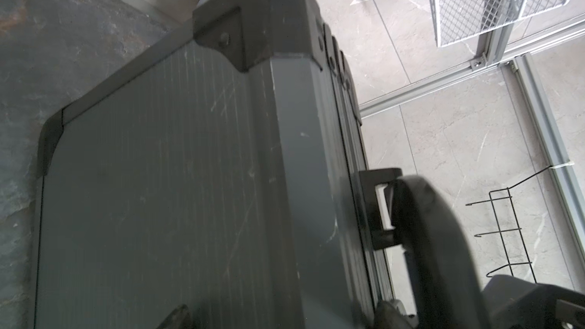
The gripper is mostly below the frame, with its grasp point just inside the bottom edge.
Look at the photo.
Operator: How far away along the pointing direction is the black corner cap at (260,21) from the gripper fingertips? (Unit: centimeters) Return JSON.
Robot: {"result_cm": 4.5}
